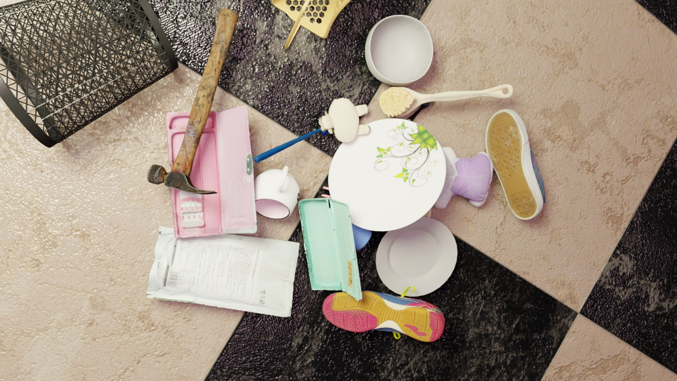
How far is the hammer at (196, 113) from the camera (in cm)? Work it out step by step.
Edges: (221, 9), (198, 194)
Real size parallel to the image plane ≈ 32.6 cm
Size in the image = √((221 - 198)² + (194 - 9)²) = 186 px
Focal length ≈ 490 px
Depth = focal length · real size / size in the image = 490 · 32.6 / 186 = 85.9 cm
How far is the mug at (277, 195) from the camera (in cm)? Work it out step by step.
Edges: (277, 169), (277, 219)
Real size parallel to the image plane ≈ 9.2 cm
Size in the image = 219 - 169 = 50 px
Depth = focal length · real size / size in the image = 490 · 9.2 / 50 = 90.2 cm
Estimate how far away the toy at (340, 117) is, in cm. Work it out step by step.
Edges: (320, 127), (369, 127)
Real size parallel to the image plane ≈ 9.7 cm
Size in the image = 369 - 320 = 49 px
Depth = focal length · real size / size in the image = 490 · 9.7 / 49 = 97.0 cm
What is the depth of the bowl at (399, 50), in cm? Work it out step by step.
Edges: (399, 15), (399, 86)
Real size parallel to the image plane ≈ 14.0 cm
Size in the image = 86 - 15 = 71 px
Depth = focal length · real size / size in the image = 490 · 14.0 / 71 = 96.6 cm
